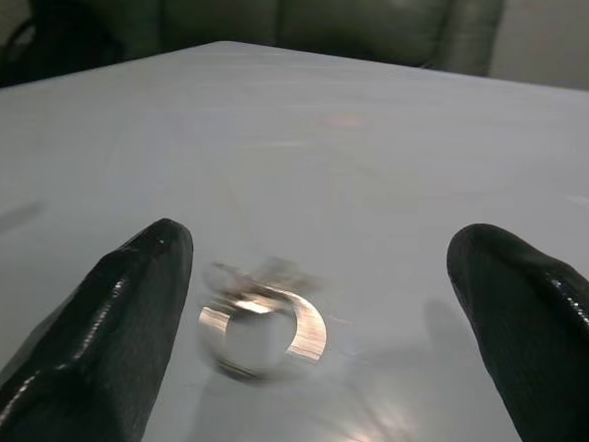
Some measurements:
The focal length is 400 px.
[INFO] line length point 227,234 to point 319,348 (metres): 0.085
[INFO] line length point 29,217 to point 500,301 (metres): 0.227
[INFO] line length point 242,395 to point 300,60 (metres): 0.653
[INFO] closer to viewer point 500,301 vs point 319,348: point 500,301
[INFO] excess range of point 227,234 relative to point 242,395 (metres): 0.079
[INFO] distance camera to point 300,60 (metres): 0.691
[INFO] closest between point 29,217 and point 547,269: point 547,269
